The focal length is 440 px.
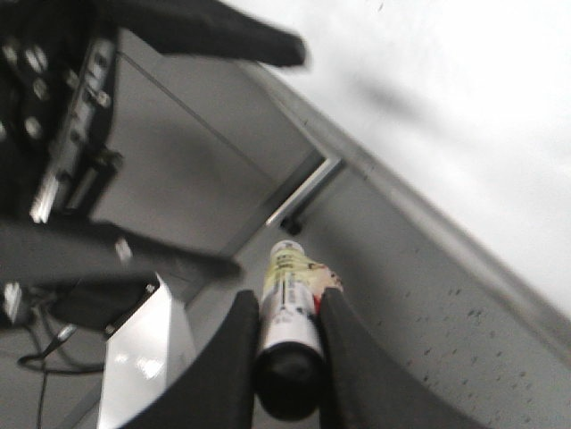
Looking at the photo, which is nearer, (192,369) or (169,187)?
(192,369)

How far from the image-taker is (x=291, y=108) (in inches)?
15.17

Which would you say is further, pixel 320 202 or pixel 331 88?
pixel 320 202

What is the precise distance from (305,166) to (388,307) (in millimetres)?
512

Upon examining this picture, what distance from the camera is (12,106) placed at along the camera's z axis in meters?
0.142

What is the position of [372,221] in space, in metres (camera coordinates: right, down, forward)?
(0.260, 0.050, 1.363)

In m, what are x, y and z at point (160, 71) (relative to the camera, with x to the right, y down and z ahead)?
(-0.301, -0.310, 1.024)

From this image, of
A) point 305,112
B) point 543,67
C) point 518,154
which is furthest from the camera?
point 305,112

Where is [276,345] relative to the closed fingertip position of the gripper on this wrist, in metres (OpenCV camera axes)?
(-0.003, -0.004, -0.031)

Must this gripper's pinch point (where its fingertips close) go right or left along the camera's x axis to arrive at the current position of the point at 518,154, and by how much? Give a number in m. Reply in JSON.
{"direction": "right", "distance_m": 0.108}

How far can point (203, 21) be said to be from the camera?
0.533 feet

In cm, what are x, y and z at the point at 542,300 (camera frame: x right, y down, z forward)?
(12.4, 4.7, 21.5)

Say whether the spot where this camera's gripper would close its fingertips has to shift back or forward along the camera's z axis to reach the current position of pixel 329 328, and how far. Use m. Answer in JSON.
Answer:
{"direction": "back", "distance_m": 0.025}

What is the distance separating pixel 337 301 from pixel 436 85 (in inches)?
6.95

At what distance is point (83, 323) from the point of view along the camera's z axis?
20.17 inches

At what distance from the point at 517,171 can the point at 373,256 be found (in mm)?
1125

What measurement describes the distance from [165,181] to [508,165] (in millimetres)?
1080

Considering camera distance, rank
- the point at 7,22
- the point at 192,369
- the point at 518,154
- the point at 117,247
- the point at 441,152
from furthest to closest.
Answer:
the point at 441,152
the point at 518,154
the point at 117,247
the point at 7,22
the point at 192,369

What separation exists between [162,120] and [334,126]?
841mm

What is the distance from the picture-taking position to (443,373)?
3.521 feet

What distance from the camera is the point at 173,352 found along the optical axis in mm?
493

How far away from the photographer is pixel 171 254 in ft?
0.564

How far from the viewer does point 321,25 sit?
0.321 metres

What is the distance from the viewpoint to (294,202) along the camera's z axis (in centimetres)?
146.9

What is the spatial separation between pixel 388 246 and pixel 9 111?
1.231 m

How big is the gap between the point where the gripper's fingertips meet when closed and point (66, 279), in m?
0.094
